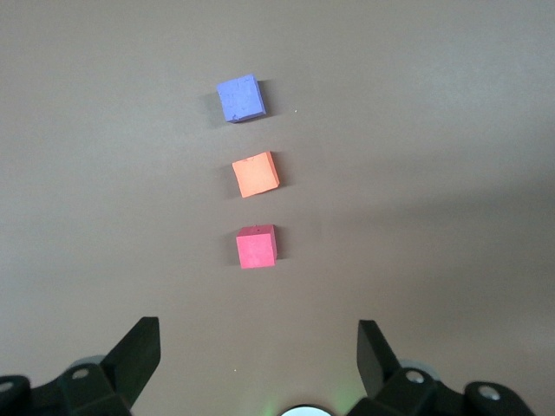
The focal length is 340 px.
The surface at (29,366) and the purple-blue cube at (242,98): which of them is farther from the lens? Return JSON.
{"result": "surface at (29,366)"}
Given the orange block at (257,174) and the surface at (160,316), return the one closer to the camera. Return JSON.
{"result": "orange block at (257,174)"}
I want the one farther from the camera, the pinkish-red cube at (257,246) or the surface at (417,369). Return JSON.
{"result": "pinkish-red cube at (257,246)"}
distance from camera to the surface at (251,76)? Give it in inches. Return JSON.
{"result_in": 20.5}
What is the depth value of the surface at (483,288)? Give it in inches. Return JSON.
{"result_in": 24.8}
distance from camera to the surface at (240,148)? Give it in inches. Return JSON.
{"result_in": 23.7}
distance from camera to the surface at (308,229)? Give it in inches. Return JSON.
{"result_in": 24.7}
